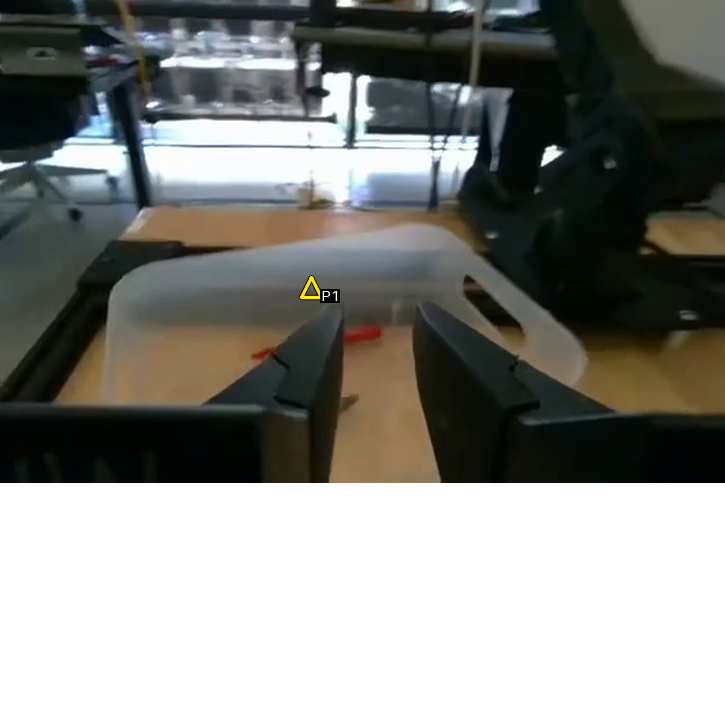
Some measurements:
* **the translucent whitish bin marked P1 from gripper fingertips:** 17.2cm
